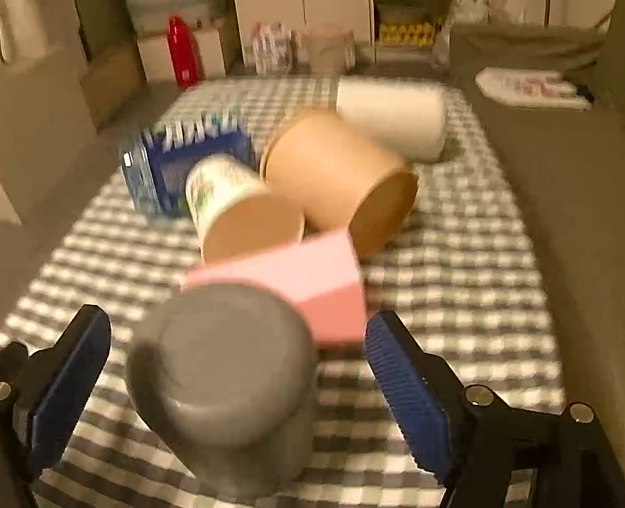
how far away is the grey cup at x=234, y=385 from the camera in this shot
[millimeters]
116 mm.
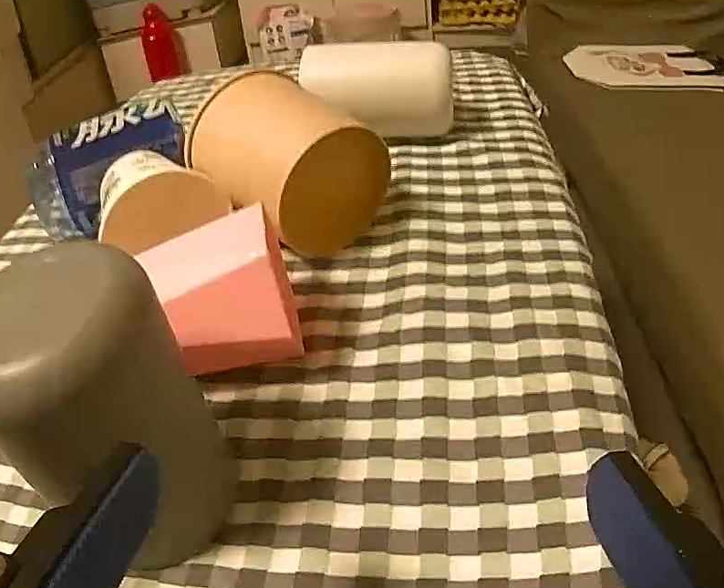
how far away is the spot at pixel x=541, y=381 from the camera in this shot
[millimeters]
219 mm.
